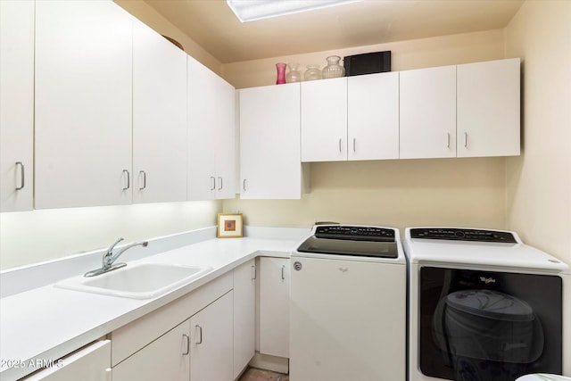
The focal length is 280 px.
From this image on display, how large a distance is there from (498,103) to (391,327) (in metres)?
1.63

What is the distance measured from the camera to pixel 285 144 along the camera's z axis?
7.72 ft

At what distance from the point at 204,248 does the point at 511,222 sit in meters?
2.30

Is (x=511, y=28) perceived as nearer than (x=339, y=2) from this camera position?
No

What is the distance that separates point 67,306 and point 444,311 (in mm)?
1769

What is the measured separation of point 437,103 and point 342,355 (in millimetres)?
1822

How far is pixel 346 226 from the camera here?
2254mm

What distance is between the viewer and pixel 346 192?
250cm

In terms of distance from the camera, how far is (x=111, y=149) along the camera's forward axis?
1299 millimetres

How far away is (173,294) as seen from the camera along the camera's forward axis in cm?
124

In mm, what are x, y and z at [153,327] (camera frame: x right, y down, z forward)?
(-553, 574, 1169)

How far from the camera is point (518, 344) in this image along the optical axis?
139 centimetres

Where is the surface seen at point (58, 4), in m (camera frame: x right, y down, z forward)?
(-0.88, -0.72, 1.08)

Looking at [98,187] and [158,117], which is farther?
[158,117]

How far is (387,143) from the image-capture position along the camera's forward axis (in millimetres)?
2113

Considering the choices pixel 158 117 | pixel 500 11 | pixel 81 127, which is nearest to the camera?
pixel 81 127

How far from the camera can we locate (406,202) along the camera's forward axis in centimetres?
236

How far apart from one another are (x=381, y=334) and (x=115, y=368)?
136 cm

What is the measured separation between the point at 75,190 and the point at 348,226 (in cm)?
178

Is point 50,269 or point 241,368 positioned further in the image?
point 241,368

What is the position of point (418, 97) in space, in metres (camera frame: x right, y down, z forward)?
(0.97, -0.68, 2.04)

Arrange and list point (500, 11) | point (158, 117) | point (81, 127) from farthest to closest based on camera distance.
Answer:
point (500, 11)
point (158, 117)
point (81, 127)

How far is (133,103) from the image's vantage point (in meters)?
1.42
